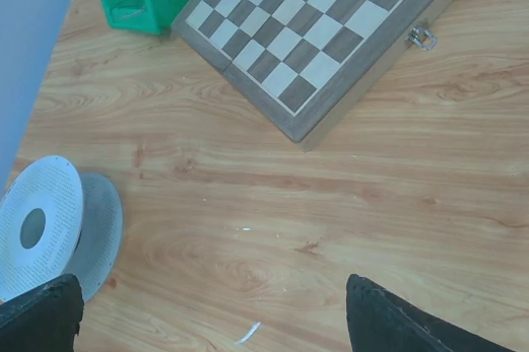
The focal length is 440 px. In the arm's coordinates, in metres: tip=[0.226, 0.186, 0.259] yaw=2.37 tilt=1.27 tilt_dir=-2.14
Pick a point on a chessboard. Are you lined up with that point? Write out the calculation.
Chessboard: at (301, 47)
Spot straight below the gripper: (392, 341)
Gap right in the picture: about -0.046 m
Gap up in the picture: about 0.293 m
Picture right, in the arm's axes = (cos(yaw), sin(yaw)) = (cos(2.37), sin(2.37)) = (-0.717, 0.697)
Picture up, in the arm's axes = (-sin(yaw), cos(yaw)) = (-0.697, -0.717)
Move = gap right * picture right + gap up * picture up = -0.046 * (-0.717, 0.697) + 0.293 * (-0.697, -0.717) = (-0.171, -0.242) m
New position = tip + move = (0.226, 0.186) + (-0.171, -0.242) = (0.055, -0.056) m
Distance to move = sqrt((-0.171)^2 + (-0.242)^2) = 0.296 m
Lined up (within 0.02 m)? 0.296 >= 0.02, so no
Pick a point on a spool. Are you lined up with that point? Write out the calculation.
Spool: at (55, 237)
Spot straight below the gripper: (392, 341)
Gap right in the picture: about -0.360 m
Gap up in the picture: about 0.137 m
Picture right, in the arm's axes = (cos(yaw), sin(yaw)) = (cos(2.37), sin(2.37)) = (-0.717, 0.697)
Picture up, in the arm's axes = (-sin(yaw), cos(yaw)) = (-0.697, -0.717)
Move = gap right * picture right + gap up * picture up = -0.360 * (-0.717, 0.697) + 0.137 * (-0.697, -0.717) = (0.163, -0.349) m
New position = tip + move = (0.226, 0.186) + (0.163, -0.349) = (0.389, -0.163) m
Distance to move = sqrt(0.163^2 + (-0.349)^2) = 0.385 m
Lined up (within 0.02 m)? 0.385 >= 0.02, so no
